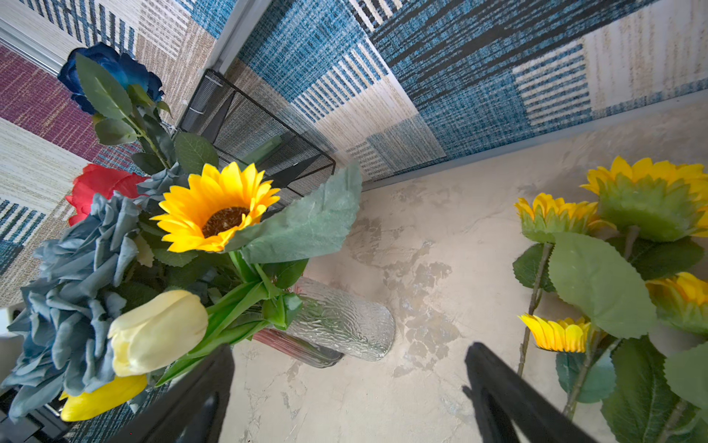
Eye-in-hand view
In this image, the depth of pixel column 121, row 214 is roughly 0.181 m.
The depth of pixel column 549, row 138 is 0.374 m.
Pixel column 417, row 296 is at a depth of 0.401 m.
